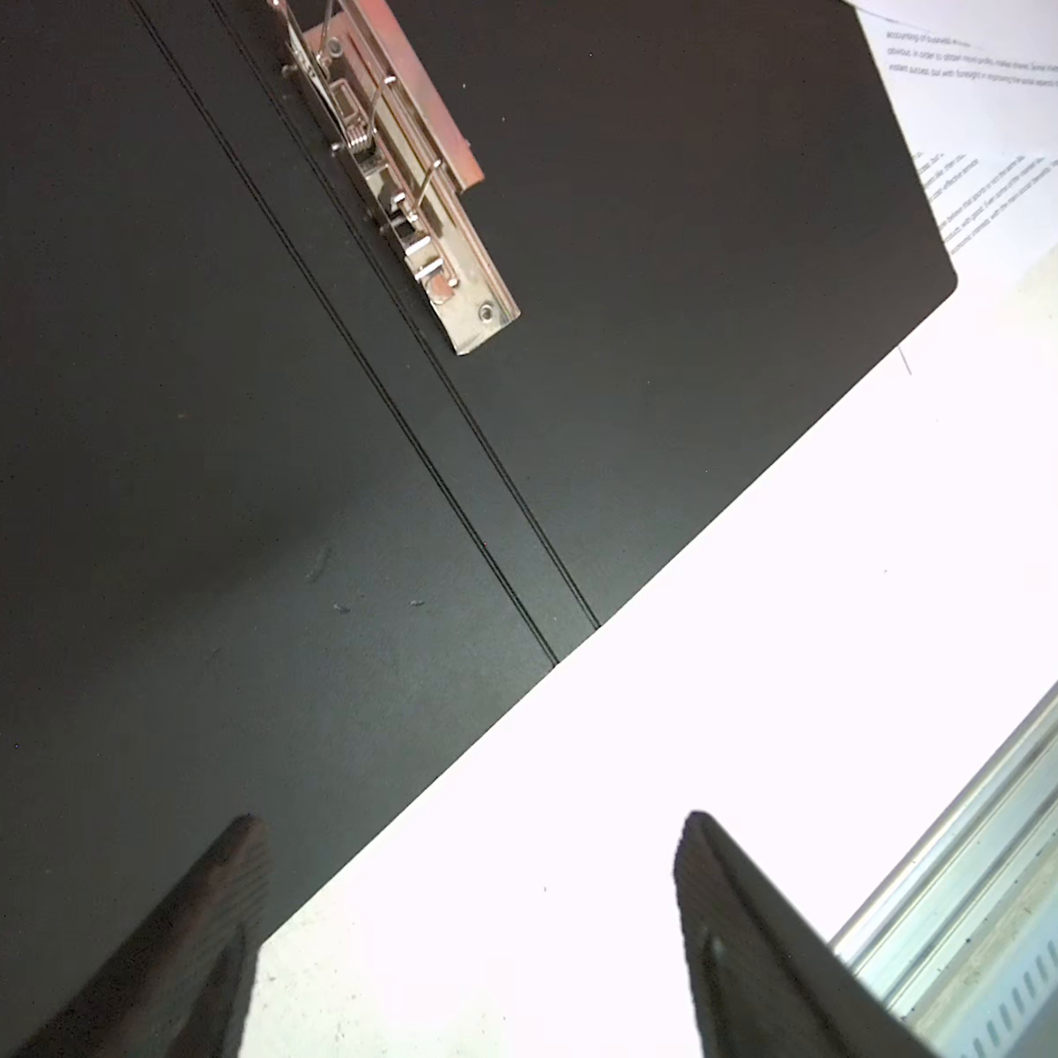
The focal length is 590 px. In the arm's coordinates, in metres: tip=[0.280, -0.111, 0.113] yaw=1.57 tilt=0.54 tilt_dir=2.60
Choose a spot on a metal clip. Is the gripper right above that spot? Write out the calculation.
Metal clip: at (391, 130)
Spot straight below the gripper: (358, 685)
Offset right in the image ≈ 0.007 m
Offset up in the image ≈ 0.161 m
Image right, in the arm's axes = (cos(yaw), sin(yaw)) = (cos(1.57), sin(1.57)) = (0.001, 1.000)
Image up, in the arm's axes = (-sin(yaw), cos(yaw)) = (-1.000, 0.001)
Move = offset right · image right + offset up · image up = 0.007 · (0.001, 1.000) + 0.161 · (-1.000, 0.001) = (-0.161, 0.007) m
Target = tip + move = (0.280, -0.111) + (-0.161, 0.007) = (0.119, -0.104) m
Length of the move = √((-0.161)² + 0.007²) = 0.161 m
Lined up (within 0.02 m)? 0.161 ≥ 0.02, so no
